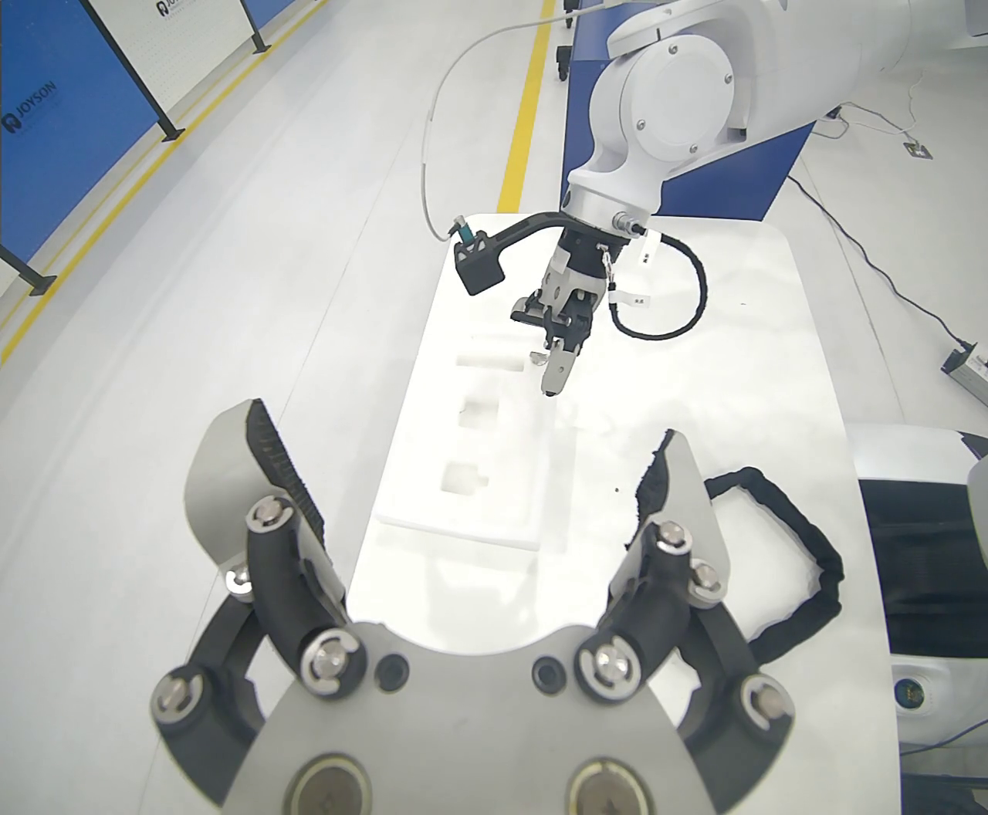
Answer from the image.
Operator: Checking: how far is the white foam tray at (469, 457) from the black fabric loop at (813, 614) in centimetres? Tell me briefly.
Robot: 39.7 cm or so.
